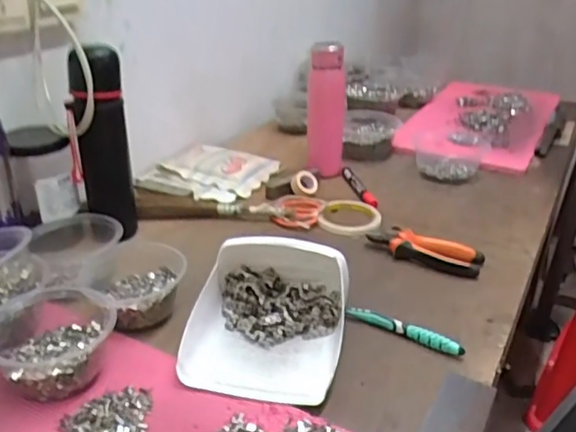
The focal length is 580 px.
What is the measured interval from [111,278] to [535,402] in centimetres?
116.9

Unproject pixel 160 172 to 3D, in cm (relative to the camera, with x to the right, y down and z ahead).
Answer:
(-21.2, -7.2, 95.8)

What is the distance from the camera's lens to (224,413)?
1.675 ft

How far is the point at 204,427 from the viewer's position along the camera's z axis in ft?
1.629

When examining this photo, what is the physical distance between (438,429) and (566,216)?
1.275 m

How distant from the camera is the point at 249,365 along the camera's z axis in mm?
565

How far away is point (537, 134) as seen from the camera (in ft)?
3.857

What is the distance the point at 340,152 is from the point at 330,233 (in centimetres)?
28.5

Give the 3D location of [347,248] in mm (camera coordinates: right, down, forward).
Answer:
(83, 46, 807)

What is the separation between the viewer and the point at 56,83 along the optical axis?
2.409ft

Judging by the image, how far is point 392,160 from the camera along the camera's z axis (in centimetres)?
108.6

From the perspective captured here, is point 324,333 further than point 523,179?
No

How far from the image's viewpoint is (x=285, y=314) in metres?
0.616

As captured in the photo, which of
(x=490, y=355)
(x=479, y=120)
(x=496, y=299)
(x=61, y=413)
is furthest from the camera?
(x=479, y=120)

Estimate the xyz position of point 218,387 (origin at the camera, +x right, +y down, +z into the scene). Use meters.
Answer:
(-0.065, 0.159, 0.535)

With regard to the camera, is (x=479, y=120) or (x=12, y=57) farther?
(x=479, y=120)

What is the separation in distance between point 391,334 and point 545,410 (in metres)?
1.005

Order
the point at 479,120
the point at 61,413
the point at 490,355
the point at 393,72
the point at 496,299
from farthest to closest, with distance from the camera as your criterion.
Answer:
the point at 393,72, the point at 479,120, the point at 496,299, the point at 490,355, the point at 61,413

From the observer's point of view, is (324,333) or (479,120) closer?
(324,333)

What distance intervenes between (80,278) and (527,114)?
3.536 feet

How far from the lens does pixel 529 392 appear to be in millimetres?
1465

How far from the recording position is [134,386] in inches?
21.08

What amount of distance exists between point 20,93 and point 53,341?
13.82 inches
